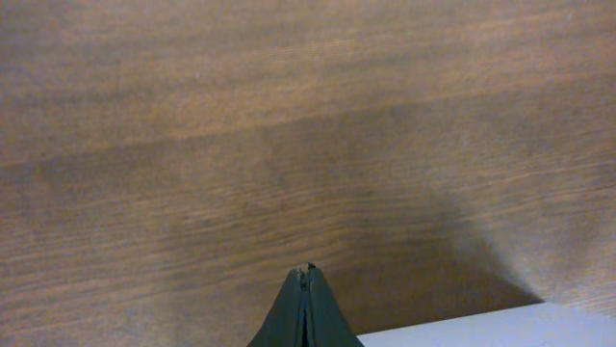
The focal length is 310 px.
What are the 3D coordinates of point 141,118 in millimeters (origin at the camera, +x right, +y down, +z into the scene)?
(-117, -39, 218)

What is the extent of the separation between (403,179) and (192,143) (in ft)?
0.50

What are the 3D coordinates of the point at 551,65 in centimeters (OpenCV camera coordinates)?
(20.4, -9.2, 26.0)

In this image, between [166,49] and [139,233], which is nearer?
[139,233]

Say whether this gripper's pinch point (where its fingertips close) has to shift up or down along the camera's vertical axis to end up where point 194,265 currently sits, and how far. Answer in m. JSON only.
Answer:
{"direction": "down", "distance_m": 0.025}

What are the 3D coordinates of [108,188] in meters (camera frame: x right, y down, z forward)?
(-0.133, 0.009, 0.206)

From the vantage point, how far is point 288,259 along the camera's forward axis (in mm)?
207

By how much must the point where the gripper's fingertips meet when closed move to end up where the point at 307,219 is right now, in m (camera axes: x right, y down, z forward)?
(0.000, -0.003, 0.119)

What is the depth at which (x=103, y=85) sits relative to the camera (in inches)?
8.66

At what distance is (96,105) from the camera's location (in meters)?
0.22

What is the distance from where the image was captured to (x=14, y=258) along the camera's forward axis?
192mm

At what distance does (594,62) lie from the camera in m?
0.27

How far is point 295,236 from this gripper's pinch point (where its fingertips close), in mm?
116

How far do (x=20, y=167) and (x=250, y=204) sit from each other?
153 millimetres

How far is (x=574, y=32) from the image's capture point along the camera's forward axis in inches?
10.60

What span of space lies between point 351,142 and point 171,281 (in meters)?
0.15

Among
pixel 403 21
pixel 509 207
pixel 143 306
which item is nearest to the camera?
pixel 143 306

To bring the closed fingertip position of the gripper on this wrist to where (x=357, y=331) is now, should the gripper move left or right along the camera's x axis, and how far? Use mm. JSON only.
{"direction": "right", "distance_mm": 32}

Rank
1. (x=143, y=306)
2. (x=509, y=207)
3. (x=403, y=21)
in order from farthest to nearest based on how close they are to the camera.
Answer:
(x=403, y=21) > (x=509, y=207) > (x=143, y=306)

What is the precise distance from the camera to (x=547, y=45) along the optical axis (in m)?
0.26

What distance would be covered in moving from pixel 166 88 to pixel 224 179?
80 mm

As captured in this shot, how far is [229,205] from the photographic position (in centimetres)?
21.1

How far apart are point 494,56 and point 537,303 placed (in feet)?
0.63

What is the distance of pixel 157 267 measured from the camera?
19.9 cm

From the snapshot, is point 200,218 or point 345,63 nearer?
point 200,218

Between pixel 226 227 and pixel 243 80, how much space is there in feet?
0.35
